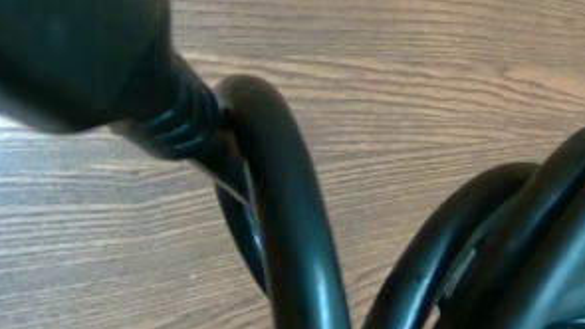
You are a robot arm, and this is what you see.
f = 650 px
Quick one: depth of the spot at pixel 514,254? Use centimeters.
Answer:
about 7.8 cm
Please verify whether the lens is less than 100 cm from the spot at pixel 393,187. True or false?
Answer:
true
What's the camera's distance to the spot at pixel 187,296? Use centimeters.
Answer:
about 40.8 cm
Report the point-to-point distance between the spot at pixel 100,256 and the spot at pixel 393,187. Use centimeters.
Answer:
about 24.0 cm
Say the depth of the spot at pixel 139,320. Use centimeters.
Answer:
about 38.9 cm
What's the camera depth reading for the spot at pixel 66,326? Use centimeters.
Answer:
about 36.5 cm
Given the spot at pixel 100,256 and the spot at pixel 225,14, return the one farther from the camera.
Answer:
the spot at pixel 225,14
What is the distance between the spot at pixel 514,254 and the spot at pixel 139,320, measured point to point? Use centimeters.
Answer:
about 34.1 cm
